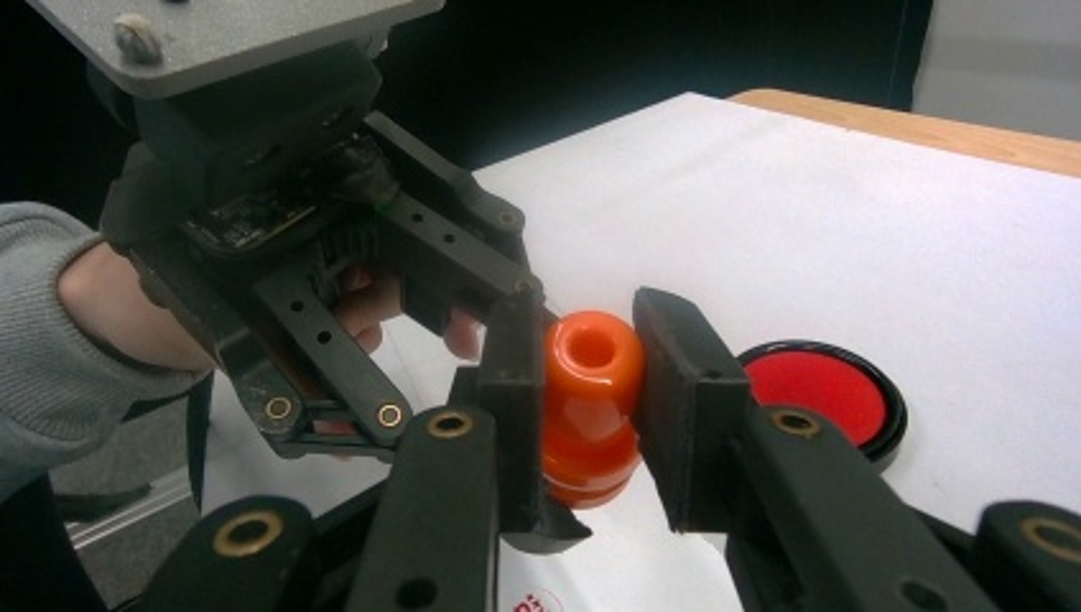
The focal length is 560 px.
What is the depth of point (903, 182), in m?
0.359
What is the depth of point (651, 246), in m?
0.358
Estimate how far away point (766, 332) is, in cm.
27.0
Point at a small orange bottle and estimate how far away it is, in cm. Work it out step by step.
Location: (595, 365)
Endpoints: (591, 506), (596, 313)
Apparent size = √((596 - 591)² + (506 - 313)²) = 193 px
Actual size ≈ 3.5 cm
Depth = focal length · actual size / apparent size = 560 · 3.5 / 193 = 10.2 cm
